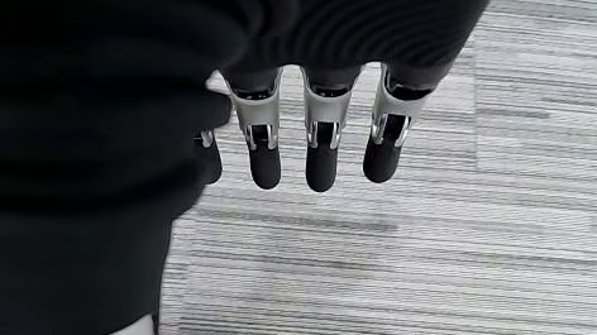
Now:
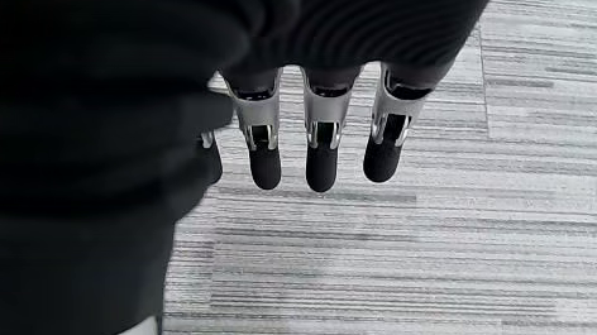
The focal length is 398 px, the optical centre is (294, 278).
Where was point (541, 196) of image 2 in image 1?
[529, 230]
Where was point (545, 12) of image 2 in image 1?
[546, 40]
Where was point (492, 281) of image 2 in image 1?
[471, 317]
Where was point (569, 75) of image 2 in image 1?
[568, 105]
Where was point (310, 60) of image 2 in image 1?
on the gripper
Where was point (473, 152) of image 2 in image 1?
[459, 182]
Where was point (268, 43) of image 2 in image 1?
on the gripper
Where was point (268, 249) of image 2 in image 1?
[242, 273]
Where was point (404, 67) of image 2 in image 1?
on the gripper
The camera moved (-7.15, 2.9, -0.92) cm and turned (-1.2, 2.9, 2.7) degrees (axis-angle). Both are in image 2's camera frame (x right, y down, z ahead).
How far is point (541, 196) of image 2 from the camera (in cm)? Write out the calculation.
Same point in image 1: (529, 230)
Lens distortion: small
Without the rotation = (529, 230) rotated by (1.2, -2.9, -2.7) degrees = (501, 213)
Disparity in x = 501 - 541 = -40 px
Pixels from centre = 501 - 294 = 207 px
Depth = (focal length * move right - pixels from centre * move ahead) / disparity = (398 * (-7.15) - 207 * (-0.92)) / (-40) = (-2845.7 - (-190.44)) / (-40) = -2655.26 / (-40) = 66.4 cm
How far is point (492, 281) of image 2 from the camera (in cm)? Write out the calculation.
Same point in image 1: (471, 317)
Lens distortion: small
Without the rotation = (471, 317) rotated by (1.2, -2.9, -2.7) degrees = (449, 300)
Disparity in x = 449 - 492 = -43 px
Pixels from centre = 449 - 294 = 155 px
Depth = (focal length * move right - pixels from centre * move ahead) / disparity = (398 * (-7.15) - 155 * (-0.92)) / (-43) = (-2845.7 - (-142.6)) / (-43) = -2703.1 / (-43) = 62.9 cm
